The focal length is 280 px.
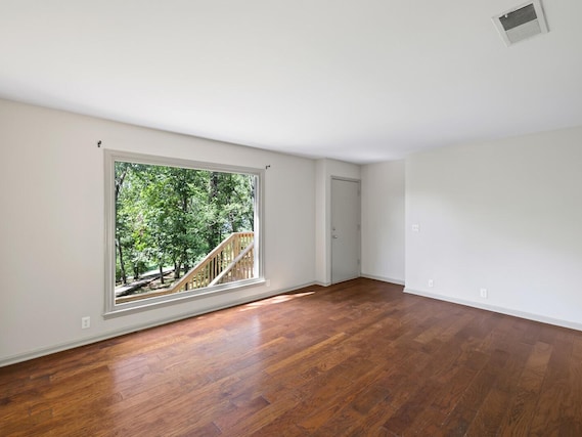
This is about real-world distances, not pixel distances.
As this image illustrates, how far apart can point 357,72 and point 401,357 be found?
2542 millimetres

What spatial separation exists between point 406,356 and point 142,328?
2.91 meters

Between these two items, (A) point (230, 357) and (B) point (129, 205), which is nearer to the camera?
(A) point (230, 357)

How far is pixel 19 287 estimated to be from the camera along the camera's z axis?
97.5 inches

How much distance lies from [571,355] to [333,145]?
137 inches

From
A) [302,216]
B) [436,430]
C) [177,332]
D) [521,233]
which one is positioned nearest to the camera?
[436,430]

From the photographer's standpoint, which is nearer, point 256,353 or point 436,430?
point 436,430

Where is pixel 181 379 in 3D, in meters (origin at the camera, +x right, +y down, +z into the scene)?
(-0.92, 1.34, 2.29)

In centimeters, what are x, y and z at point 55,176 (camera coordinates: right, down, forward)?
(-234, -42, 266)

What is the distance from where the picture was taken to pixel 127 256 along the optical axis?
566 cm

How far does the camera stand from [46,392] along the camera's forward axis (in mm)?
2072

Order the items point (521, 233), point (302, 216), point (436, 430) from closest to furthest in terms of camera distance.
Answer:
point (436, 430)
point (521, 233)
point (302, 216)

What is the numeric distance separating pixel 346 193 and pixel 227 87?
3.85 meters

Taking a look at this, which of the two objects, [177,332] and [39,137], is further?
[177,332]

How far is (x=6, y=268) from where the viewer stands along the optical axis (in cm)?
242

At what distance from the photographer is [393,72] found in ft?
6.80

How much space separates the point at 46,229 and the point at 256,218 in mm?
2623

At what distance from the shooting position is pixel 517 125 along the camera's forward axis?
11.2 ft

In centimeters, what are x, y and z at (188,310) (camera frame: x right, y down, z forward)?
(-137, 122, 365)

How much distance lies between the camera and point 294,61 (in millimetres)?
1901

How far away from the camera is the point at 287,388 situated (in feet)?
7.21

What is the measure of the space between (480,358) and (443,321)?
2.96ft

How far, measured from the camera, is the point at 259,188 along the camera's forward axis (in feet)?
14.7
